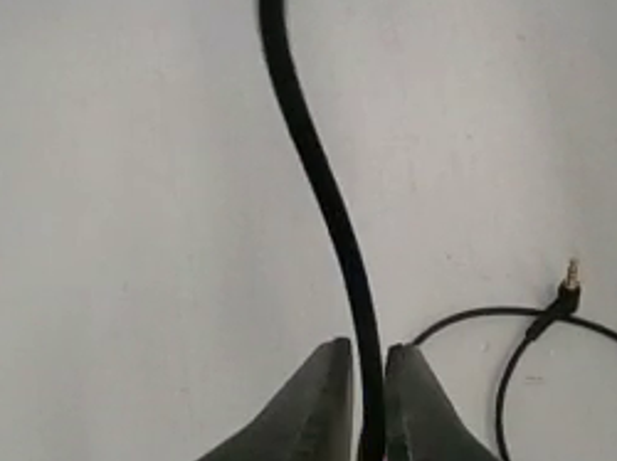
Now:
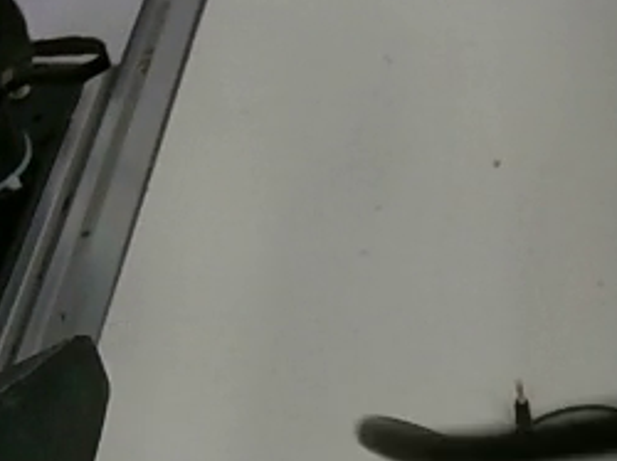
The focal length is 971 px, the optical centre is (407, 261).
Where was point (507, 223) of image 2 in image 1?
out of view
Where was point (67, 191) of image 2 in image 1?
out of view
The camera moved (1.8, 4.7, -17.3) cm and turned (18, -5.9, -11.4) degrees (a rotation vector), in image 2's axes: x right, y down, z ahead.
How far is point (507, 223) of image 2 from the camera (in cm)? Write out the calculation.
In image 1: out of view, so can't triangulate
Depth by eye ≈ 56.0 cm
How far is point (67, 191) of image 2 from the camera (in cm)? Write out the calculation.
In image 1: out of view, so can't triangulate
Depth by eye ≈ 58.0 cm
